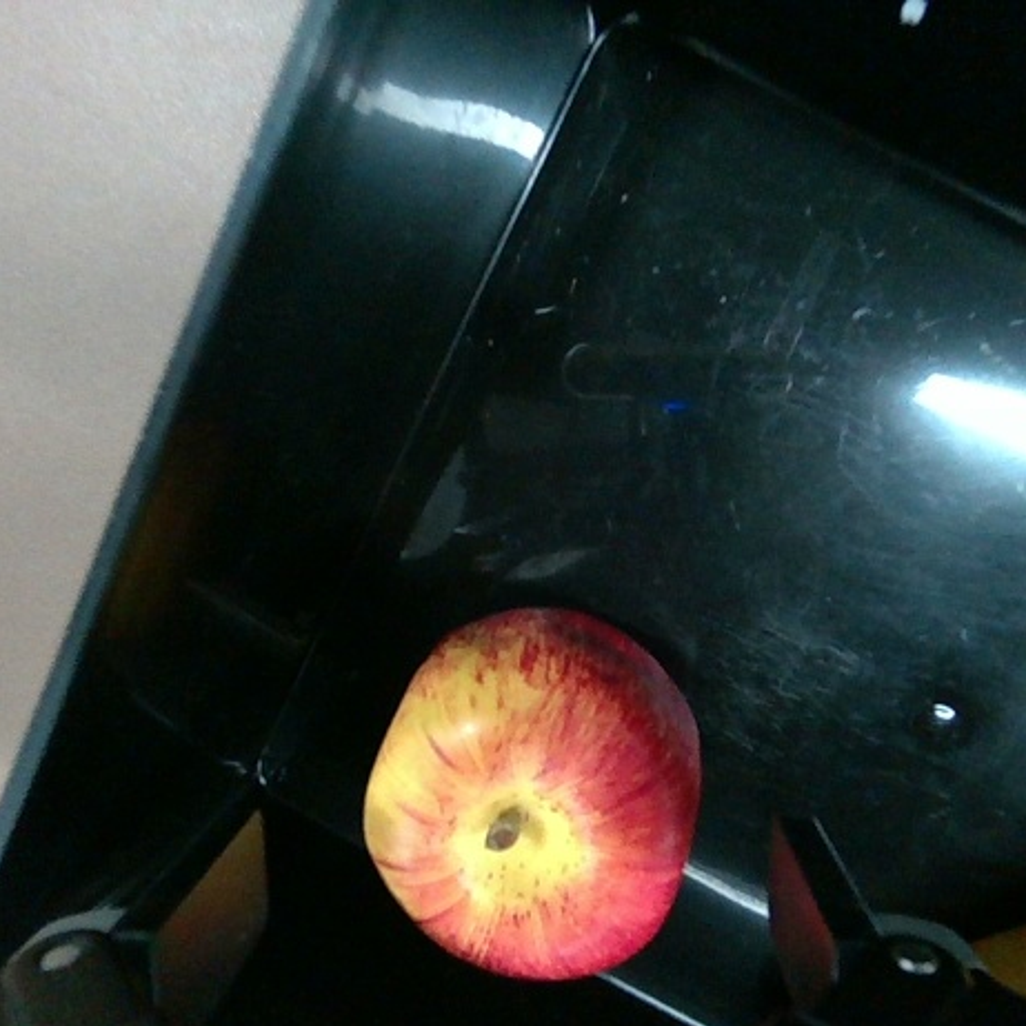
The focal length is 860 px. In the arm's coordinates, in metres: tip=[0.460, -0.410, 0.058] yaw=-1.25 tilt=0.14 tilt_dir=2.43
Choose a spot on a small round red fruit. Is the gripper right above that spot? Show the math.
Small round red fruit: pixel (536, 776)
Going straight down, the gripper lands at: (517, 867)
Gap right in the image ~ 0.005 m
Gap up in the image ~ 0.021 m
Image right, in the arm's axes = (cos(yaw), sin(yaw)) = (cos(-1.25), sin(-1.25)) = (0.315, -0.949)
Image up, in the arm's axes = (-sin(yaw), cos(yaw)) = (0.949, 0.315)
Move = gap right * image right + gap up * image up = 0.005 * (0.315, -0.949) + 0.021 * (0.949, 0.315) = (0.022, 0.002) m
Target = tip + move = (0.460, -0.410) + (0.022, 0.002) = (0.482, -0.408) m
Length of the move = sqrt(0.022**2 + 0.002**2) = 0.022 m
Lined up (within 0.02 m)? 0.022 >= 0.02, so no
